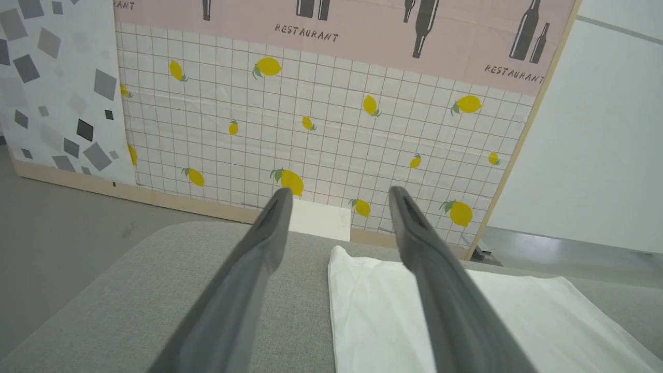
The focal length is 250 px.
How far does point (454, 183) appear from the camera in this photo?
2.729ft

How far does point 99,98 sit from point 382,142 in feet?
3.077

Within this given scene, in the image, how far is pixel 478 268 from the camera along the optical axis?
1.249 feet

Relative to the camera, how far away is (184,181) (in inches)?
36.20

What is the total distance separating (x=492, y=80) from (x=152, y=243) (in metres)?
0.874

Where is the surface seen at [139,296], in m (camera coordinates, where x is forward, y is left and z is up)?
(0.252, 0.194, -0.122)

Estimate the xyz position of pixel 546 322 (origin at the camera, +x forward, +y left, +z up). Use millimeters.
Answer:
(279, -252, -170)

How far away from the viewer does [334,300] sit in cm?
26.7

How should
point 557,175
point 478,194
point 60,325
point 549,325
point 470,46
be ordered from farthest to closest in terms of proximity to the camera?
1. point 557,175
2. point 478,194
3. point 470,46
4. point 549,325
5. point 60,325

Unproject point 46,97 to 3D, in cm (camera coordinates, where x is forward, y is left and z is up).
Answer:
(82.3, 97.4, 27.1)

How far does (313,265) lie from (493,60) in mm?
746

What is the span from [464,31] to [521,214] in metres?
0.817

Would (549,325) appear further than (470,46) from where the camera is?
No

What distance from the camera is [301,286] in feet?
0.938

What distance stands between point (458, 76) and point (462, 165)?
26.9 centimetres

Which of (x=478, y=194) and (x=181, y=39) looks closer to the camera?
(x=181, y=39)

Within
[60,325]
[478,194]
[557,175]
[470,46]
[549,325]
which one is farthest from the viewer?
[557,175]

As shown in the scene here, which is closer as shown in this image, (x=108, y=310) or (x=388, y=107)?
(x=108, y=310)

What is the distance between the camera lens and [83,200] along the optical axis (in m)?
0.940

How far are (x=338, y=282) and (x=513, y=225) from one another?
3.685ft

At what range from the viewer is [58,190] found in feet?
3.158

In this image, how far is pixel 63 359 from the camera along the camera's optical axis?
0.186 m

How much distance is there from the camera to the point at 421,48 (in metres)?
0.696
